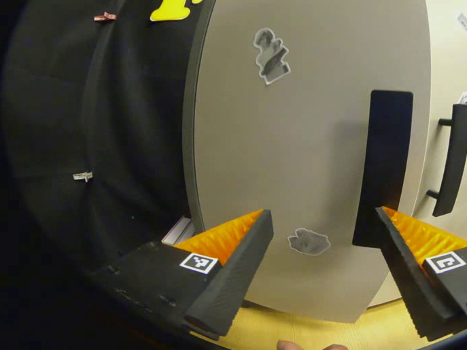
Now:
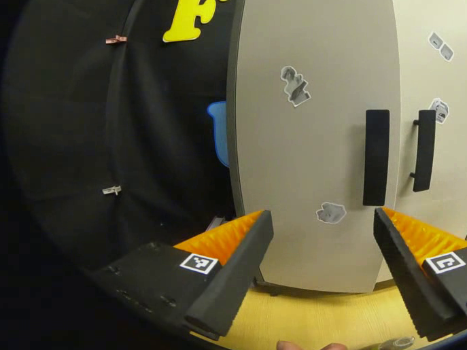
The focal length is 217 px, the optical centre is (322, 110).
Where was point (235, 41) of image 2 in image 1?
[210, 4]
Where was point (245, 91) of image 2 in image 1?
[209, 63]
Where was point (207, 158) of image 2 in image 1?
[176, 149]
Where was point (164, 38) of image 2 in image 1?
[152, 17]
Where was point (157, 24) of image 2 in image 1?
[147, 2]
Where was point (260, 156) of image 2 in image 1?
[218, 153]
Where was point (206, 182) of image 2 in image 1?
[179, 177]
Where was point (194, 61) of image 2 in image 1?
[178, 43]
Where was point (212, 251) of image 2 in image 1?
on the gripper
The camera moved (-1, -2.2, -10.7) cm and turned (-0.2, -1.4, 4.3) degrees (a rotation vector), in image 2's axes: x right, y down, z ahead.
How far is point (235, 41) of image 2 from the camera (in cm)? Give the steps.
In image 1: (210, 4)
Lens distortion: too large to triangulate
Depth ≈ 36.7 cm
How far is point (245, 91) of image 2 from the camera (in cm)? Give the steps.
In image 1: (209, 63)
Lens distortion: too large to triangulate
Depth ≈ 35.6 cm
